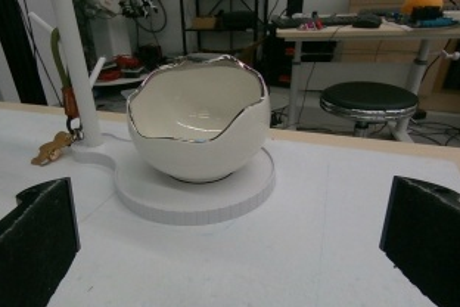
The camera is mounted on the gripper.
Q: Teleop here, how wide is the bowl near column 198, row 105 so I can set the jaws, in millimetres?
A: 120 millimetres
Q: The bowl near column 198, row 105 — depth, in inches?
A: 13.2 inches
